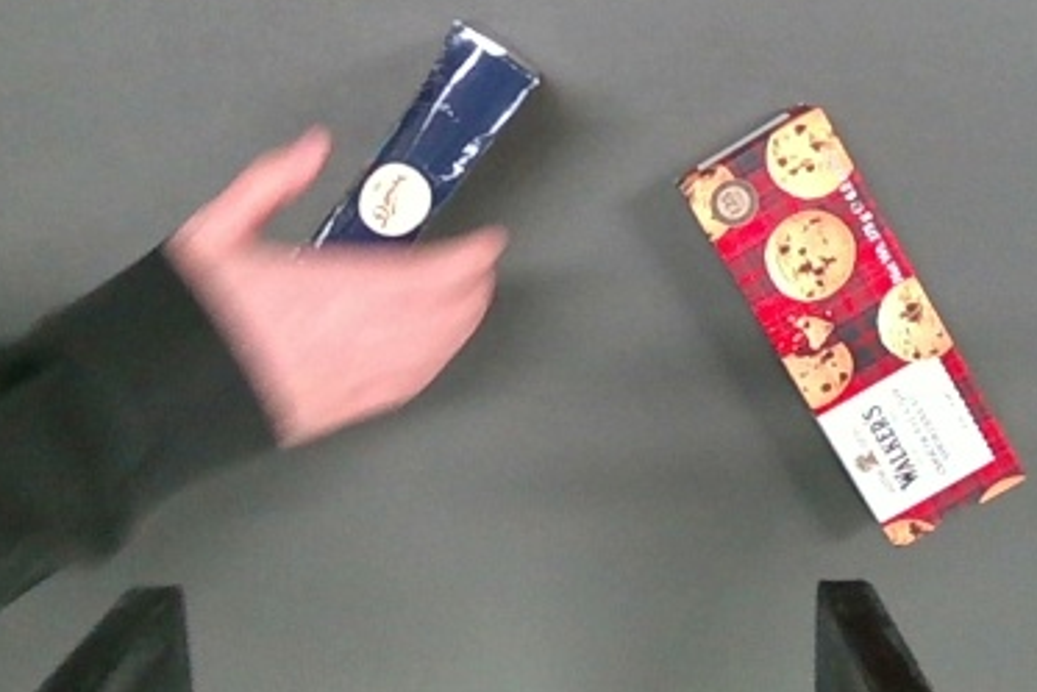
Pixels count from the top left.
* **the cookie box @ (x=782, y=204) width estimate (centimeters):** 7.3
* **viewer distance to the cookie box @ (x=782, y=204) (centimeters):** 49.1
